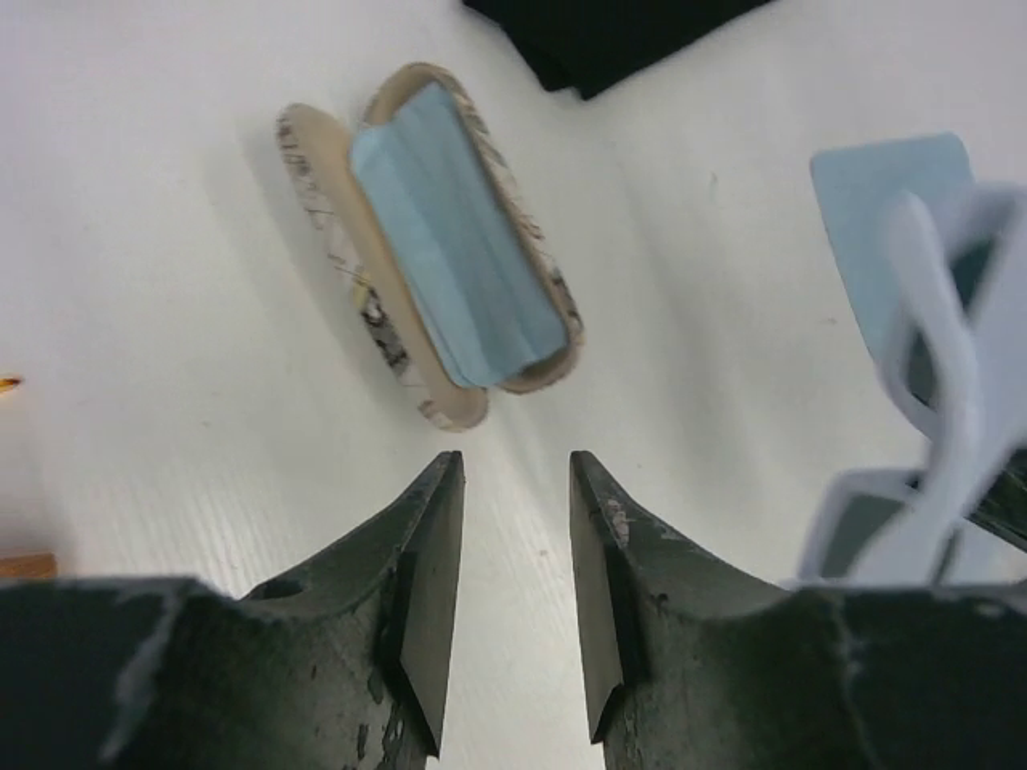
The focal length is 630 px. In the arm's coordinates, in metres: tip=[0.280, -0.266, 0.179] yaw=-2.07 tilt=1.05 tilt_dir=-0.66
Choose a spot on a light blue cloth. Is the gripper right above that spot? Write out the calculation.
Light blue cloth: pixel (493, 324)
Going straight down, the gripper lands at: (424, 472)
Offset right in the image ~ 0.029 m
Offset up in the image ~ 0.070 m
Image right, in the arm's axes = (cos(yaw), sin(yaw)) = (cos(-2.07), sin(-2.07)) = (-0.479, -0.878)
Image up, in the arm's axes = (-sin(yaw), cos(yaw)) = (0.878, -0.479)
Move = offset right * image right + offset up * image up = 0.029 * (-0.479, -0.878) + 0.070 * (0.878, -0.479) = (0.048, -0.059) m
Target = tip + move = (0.280, -0.266) + (0.048, -0.059) = (0.328, -0.325) m
Length of the move = sqrt(0.048**2 + (-0.059)**2) = 0.076 m
Lined up (within 0.02 m)? 0.076 >= 0.02, so no
